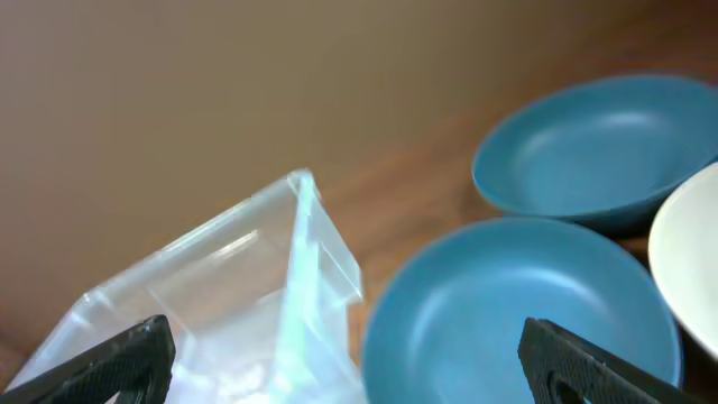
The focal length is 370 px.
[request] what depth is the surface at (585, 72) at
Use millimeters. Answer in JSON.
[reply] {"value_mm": 495}
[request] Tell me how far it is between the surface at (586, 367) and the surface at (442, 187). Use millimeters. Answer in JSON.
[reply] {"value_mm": 407}
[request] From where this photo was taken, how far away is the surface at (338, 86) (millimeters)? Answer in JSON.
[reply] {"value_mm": 562}
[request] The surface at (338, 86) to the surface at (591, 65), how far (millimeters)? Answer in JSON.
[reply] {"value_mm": 358}
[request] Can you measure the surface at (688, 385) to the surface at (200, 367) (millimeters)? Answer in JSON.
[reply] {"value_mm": 465}
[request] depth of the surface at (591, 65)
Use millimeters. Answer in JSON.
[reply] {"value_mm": 497}
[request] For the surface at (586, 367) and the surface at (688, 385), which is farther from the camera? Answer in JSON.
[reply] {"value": "surface at (688, 385)"}
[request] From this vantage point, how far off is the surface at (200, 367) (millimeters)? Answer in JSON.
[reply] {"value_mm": 450}
